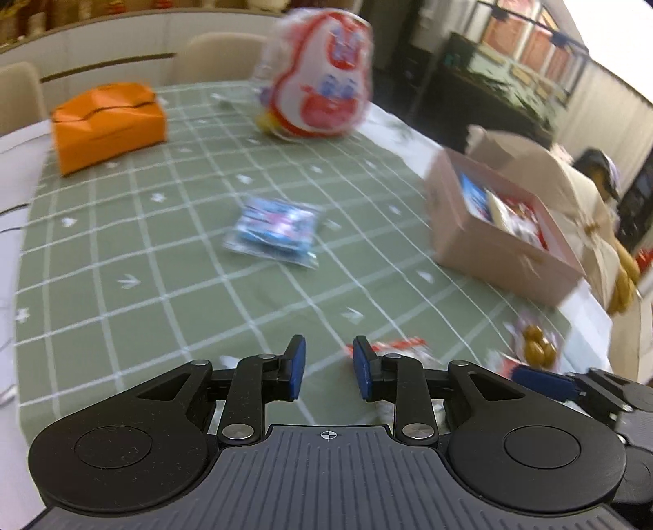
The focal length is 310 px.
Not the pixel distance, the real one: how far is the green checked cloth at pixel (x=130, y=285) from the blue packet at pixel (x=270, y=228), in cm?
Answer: Around 12.7 centimeters, point to point.
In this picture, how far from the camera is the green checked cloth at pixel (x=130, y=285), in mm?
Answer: The green checked cloth at pixel (x=130, y=285) sits about 195 millimeters away.
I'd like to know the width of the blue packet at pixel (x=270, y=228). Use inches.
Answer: Around 2.7 inches, I'd say.
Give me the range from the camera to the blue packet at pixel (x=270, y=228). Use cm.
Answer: About 25.8 centimeters.
